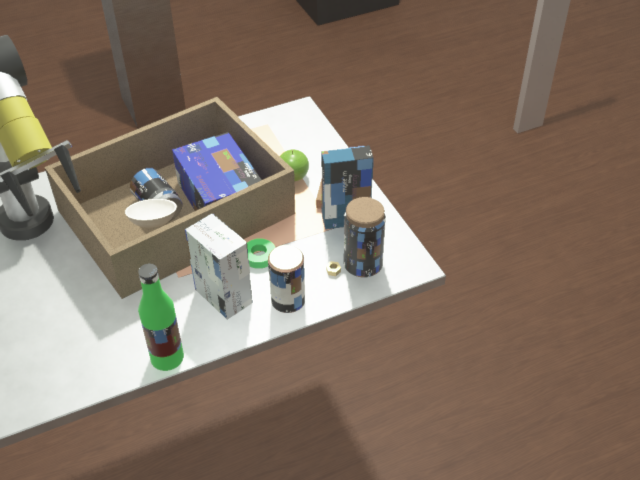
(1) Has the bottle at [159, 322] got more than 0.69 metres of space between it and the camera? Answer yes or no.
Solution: Yes.
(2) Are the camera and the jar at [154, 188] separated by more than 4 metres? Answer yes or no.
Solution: No.
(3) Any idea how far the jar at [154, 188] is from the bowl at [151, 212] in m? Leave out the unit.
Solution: 0.06
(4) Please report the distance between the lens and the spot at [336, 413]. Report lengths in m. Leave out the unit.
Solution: 2.42
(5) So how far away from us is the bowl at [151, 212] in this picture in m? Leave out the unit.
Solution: 1.73
